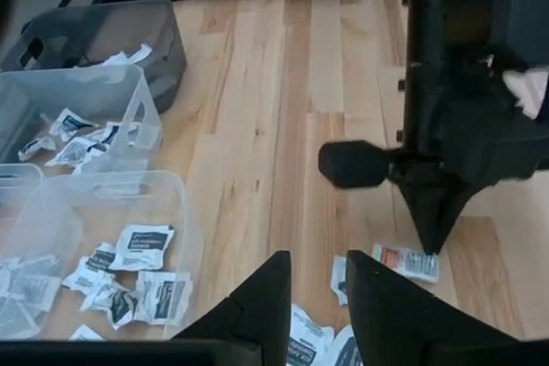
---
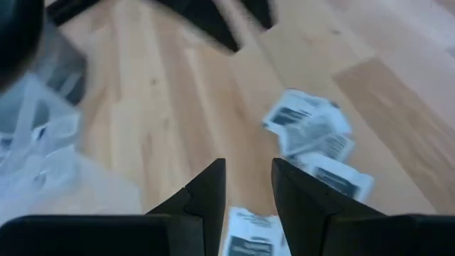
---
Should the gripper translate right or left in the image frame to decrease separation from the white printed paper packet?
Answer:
right
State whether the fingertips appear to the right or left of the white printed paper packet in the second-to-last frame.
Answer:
right
